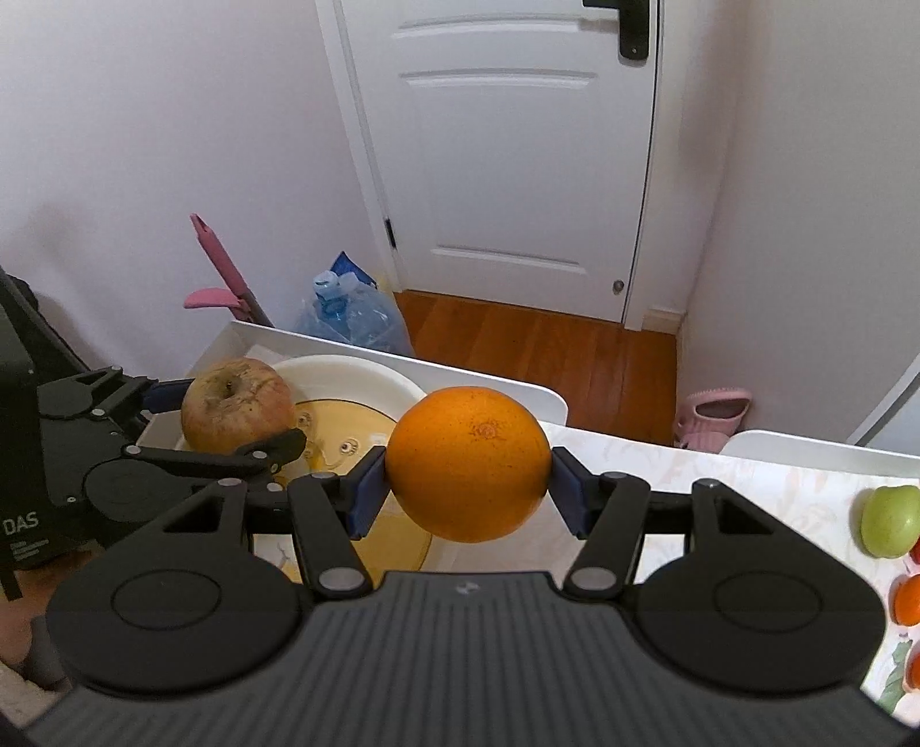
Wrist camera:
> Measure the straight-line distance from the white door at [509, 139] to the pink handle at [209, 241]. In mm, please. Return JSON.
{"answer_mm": 819}
